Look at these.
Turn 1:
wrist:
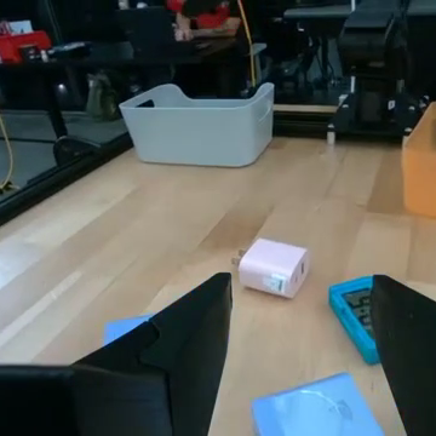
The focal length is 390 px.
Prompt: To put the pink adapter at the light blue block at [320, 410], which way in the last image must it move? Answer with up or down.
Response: down

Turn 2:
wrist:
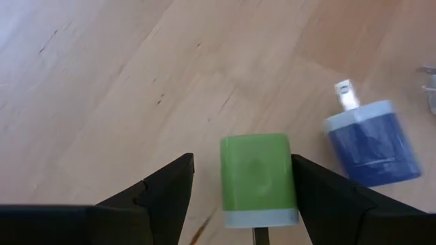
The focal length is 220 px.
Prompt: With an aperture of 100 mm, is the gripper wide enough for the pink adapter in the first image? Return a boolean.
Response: True

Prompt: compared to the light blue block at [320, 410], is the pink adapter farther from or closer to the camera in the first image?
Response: farther

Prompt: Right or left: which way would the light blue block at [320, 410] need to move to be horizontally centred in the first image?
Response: left

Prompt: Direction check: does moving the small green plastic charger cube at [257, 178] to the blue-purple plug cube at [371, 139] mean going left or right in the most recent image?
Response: right

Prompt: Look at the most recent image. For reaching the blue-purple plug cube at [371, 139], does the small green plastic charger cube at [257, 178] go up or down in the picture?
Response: up

